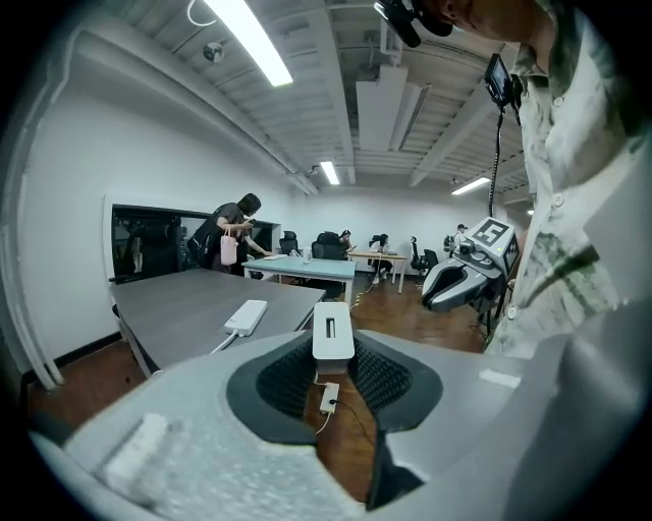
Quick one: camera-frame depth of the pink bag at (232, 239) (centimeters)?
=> Roughly 125.7 cm from the viewpoint.
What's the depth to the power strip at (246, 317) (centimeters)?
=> Looks like 47.1 cm.
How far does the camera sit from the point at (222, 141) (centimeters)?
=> Estimated at 171.7 cm.
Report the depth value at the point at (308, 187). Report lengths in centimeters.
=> 377.9 cm or so.
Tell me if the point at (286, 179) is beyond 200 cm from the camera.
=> yes
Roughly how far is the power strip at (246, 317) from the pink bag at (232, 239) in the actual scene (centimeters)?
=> Approximately 104.6 cm.
